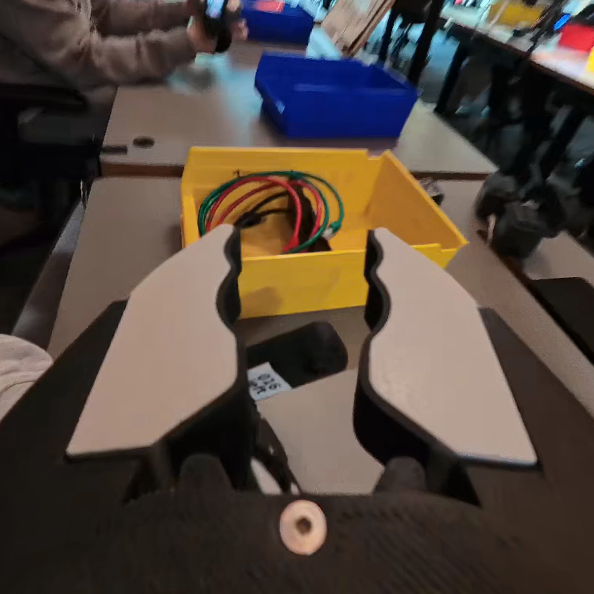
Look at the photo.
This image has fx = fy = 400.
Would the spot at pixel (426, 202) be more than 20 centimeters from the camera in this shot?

yes

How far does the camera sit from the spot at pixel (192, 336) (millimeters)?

Seen from the camera, the spot at pixel (192, 336) lies at a depth of 86 millimeters.

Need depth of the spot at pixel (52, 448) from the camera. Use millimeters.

In camera coordinates, the spot at pixel (52, 448) has a depth of 67 millimeters.

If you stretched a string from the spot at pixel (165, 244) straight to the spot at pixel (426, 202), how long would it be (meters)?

The straight-line distance between the spot at pixel (165, 244) and the spot at pixel (426, 202) is 0.333 meters.

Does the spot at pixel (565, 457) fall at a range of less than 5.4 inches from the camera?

yes

